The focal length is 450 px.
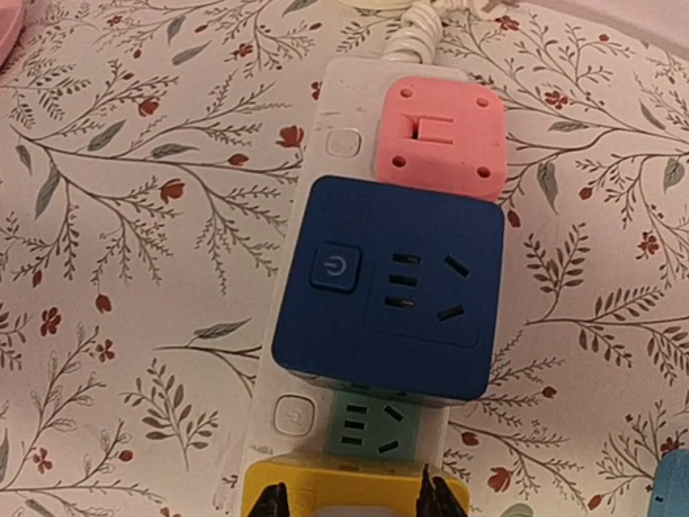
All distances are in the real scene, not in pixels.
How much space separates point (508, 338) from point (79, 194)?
26.0 centimetres

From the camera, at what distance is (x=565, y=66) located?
0.26 metres

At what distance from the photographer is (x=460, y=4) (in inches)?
11.24

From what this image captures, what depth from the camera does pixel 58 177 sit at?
25.2 cm

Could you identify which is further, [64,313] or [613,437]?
[64,313]

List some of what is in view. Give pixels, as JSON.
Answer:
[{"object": "yellow cube", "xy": [254, 484]}]

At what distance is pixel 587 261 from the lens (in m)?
0.21

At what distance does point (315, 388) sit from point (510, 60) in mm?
238

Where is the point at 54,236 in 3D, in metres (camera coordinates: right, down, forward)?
(-0.179, -0.015, 0.236)

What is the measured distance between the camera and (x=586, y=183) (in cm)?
22.7

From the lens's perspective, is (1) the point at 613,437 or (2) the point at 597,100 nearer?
(1) the point at 613,437

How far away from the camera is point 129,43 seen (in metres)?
0.29

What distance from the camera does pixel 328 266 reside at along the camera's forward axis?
0.401 feet

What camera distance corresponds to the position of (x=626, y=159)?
0.23 metres

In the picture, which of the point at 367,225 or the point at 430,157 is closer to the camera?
the point at 367,225

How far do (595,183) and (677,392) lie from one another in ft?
0.41

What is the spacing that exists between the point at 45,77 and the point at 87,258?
0.19 meters

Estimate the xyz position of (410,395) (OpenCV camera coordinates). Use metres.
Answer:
(0.018, 0.038, 0.119)
